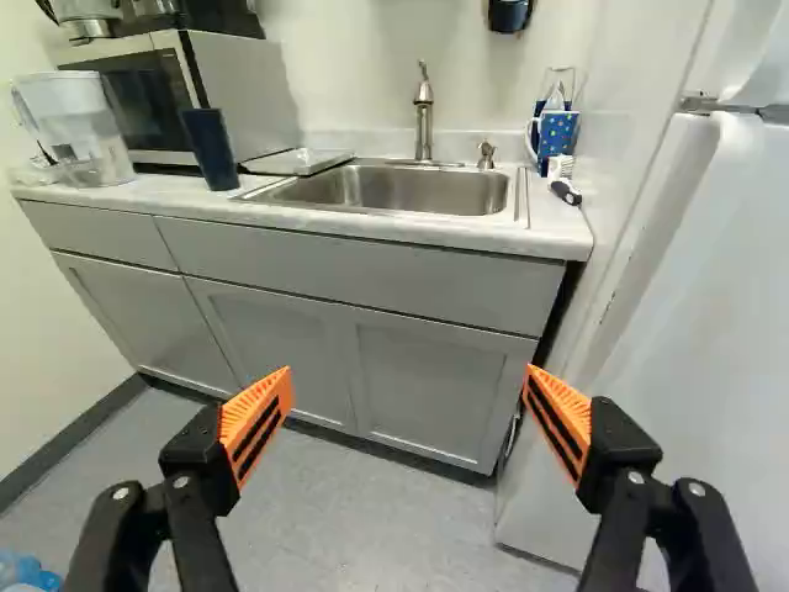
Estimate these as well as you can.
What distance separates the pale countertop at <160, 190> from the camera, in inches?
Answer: 28.1
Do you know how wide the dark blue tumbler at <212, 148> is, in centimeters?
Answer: 8.0
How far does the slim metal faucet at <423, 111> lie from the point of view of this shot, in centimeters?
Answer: 88.2
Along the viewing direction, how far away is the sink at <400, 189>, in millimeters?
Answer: 947
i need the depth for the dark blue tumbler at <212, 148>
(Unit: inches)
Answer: 25.5
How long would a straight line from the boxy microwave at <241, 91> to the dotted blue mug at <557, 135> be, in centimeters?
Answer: 86.6
